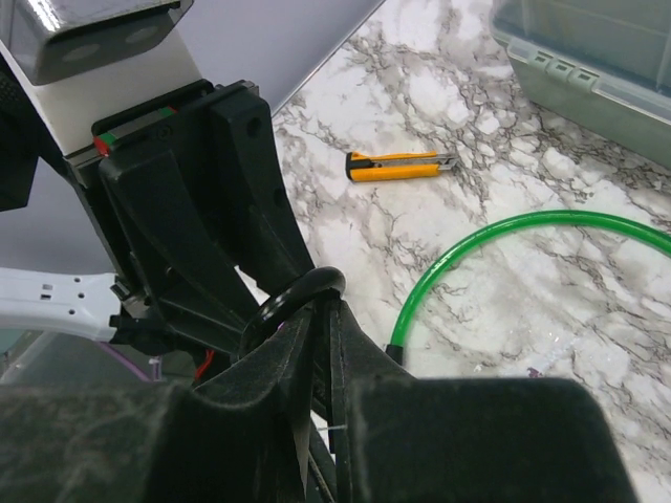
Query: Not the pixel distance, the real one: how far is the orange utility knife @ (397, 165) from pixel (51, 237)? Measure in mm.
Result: ~575mm
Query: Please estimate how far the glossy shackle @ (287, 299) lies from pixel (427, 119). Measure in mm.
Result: ~432mm
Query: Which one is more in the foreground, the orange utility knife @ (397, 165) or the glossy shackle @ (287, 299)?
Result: The glossy shackle
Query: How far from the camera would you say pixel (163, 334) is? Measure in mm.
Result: ~458mm
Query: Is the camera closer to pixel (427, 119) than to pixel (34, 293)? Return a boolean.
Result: False
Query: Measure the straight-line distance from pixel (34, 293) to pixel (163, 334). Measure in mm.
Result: ~128mm
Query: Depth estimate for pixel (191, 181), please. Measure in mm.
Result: ~166mm
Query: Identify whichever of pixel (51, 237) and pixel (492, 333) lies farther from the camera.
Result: Pixel (51, 237)
